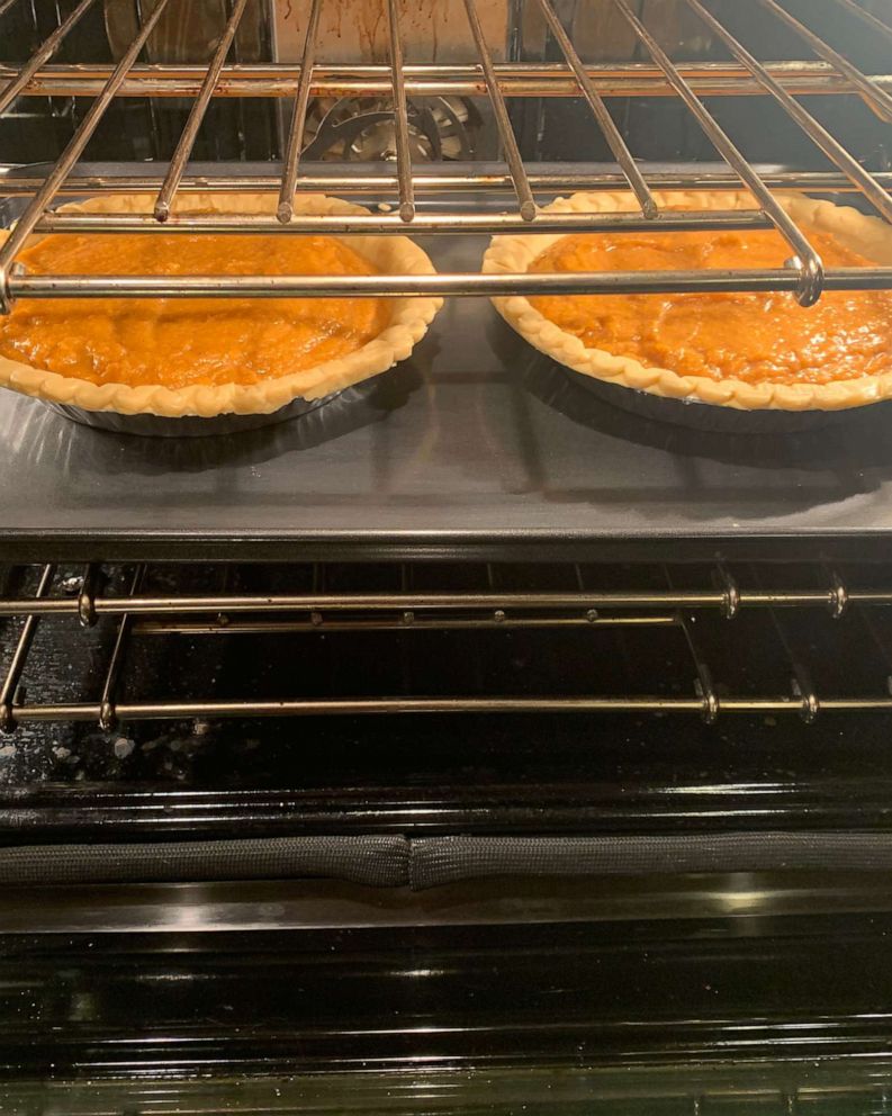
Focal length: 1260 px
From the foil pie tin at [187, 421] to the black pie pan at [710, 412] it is 27.6 centimeters.
